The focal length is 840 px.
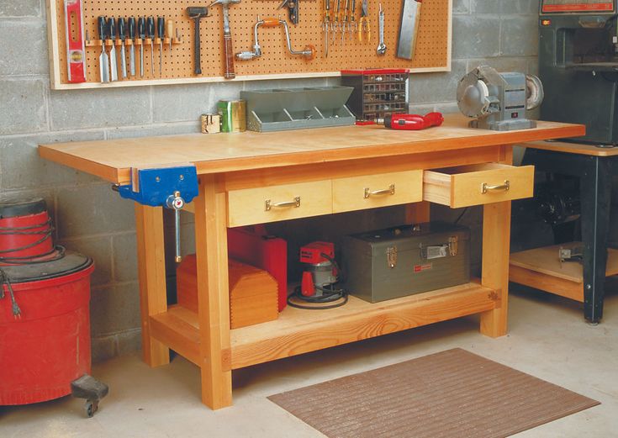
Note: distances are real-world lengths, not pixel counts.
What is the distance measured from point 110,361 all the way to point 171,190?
4.11 ft

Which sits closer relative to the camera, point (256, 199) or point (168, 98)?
point (256, 199)

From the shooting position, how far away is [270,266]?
3.33 metres

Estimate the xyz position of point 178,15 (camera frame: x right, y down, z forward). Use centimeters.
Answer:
(-52, -81, 335)

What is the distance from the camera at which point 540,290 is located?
4.33 m

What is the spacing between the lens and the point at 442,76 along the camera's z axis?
13.8ft

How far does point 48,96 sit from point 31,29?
248mm

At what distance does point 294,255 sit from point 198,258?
3.40 feet

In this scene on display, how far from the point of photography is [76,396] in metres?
2.89

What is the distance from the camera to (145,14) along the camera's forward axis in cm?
328

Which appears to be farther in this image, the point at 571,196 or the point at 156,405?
the point at 571,196

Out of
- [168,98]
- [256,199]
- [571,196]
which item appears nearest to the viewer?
[256,199]

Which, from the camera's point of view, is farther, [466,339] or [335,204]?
[466,339]

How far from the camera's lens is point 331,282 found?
3.49m

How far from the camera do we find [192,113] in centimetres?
349

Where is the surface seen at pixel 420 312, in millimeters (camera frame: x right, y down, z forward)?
(454, 379, 3428)

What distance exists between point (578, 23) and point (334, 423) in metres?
2.24

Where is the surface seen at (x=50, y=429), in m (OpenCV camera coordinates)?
(-0.87, 0.71, 2.84)

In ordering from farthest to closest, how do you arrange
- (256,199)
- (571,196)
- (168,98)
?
(571,196), (168,98), (256,199)

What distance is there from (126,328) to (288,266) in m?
0.79

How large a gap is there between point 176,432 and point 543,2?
269 cm

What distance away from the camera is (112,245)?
3.43m

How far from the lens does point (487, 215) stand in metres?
3.64
